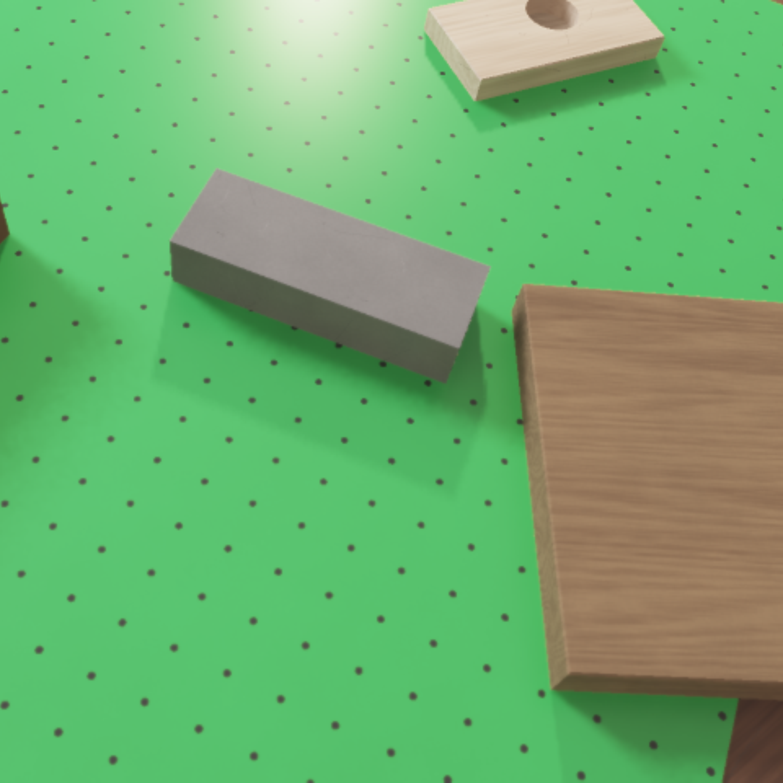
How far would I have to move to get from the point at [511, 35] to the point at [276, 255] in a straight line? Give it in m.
about 0.134 m
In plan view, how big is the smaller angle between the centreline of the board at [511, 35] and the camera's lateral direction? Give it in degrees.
about 26°
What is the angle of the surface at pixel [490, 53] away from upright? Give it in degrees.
about 90°
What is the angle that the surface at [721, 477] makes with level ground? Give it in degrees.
about 0°
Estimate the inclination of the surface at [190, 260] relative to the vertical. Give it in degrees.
about 0°
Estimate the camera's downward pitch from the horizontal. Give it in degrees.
about 57°
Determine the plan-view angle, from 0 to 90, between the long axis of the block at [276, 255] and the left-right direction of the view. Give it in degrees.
about 19°
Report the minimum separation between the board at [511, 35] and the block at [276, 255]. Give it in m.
about 0.081 m
